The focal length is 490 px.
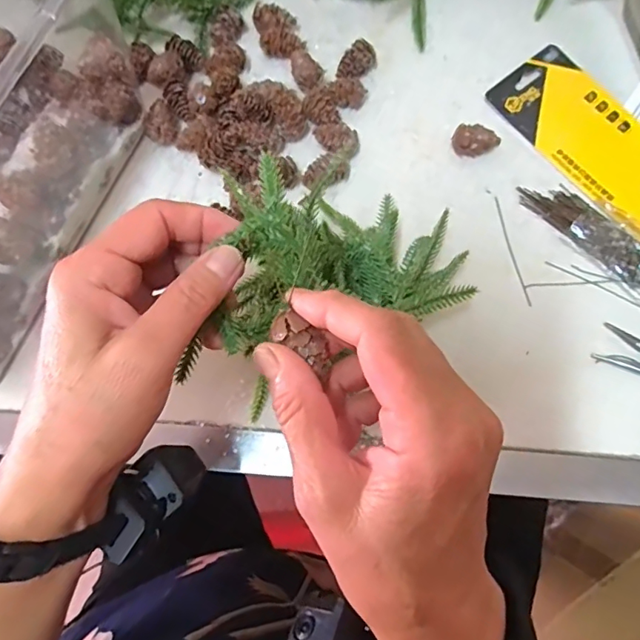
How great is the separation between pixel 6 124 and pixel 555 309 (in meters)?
0.43

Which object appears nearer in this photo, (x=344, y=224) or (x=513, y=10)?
(x=344, y=224)

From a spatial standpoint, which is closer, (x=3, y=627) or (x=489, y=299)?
(x=3, y=627)

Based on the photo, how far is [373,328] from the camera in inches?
6.64

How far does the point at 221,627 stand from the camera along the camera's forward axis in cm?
29.0

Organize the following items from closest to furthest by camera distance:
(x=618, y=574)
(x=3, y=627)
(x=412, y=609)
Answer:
1. (x=412, y=609)
2. (x=3, y=627)
3. (x=618, y=574)

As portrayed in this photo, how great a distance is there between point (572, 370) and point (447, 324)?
8.9cm

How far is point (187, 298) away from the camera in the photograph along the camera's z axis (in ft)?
0.65

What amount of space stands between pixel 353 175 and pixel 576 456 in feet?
0.84

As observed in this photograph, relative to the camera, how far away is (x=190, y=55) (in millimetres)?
403

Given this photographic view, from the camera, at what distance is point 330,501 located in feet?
0.55

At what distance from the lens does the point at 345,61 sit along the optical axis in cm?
39.6

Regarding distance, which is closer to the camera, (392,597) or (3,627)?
(392,597)

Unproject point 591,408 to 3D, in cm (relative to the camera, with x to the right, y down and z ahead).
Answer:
(18.2, 5.9, 33.1)

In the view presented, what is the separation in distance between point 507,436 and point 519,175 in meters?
0.20

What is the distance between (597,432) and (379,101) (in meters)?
0.30

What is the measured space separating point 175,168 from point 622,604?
0.78 meters

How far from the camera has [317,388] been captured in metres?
0.18

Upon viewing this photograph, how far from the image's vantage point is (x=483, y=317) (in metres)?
0.35

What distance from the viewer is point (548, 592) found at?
0.74 meters

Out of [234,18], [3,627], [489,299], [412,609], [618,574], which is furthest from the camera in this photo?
[618,574]

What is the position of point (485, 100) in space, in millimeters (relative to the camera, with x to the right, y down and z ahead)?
(134, -177, 399)

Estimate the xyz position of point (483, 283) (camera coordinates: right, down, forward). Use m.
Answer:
(0.118, -0.027, 0.357)
